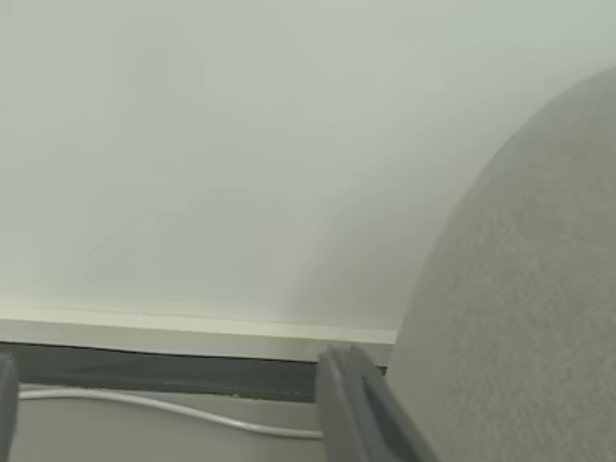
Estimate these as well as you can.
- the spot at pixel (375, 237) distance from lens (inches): 20.4
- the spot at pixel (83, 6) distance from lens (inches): 16.2
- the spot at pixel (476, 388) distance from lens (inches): 10.3
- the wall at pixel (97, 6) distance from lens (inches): 16.3
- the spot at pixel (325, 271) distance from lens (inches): 20.9
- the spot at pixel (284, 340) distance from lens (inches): 21.8
